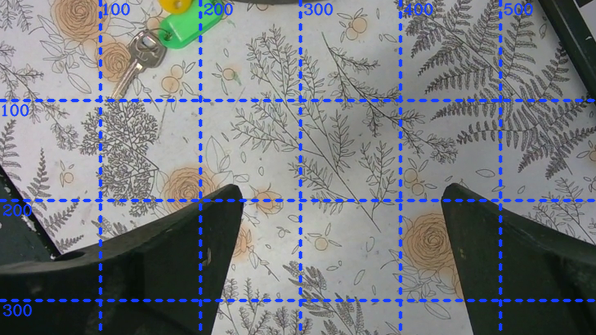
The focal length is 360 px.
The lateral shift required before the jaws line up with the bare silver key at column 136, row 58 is 141 mm left.
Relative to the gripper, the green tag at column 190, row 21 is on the left.
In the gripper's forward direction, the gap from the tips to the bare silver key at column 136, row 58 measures 119 mm.
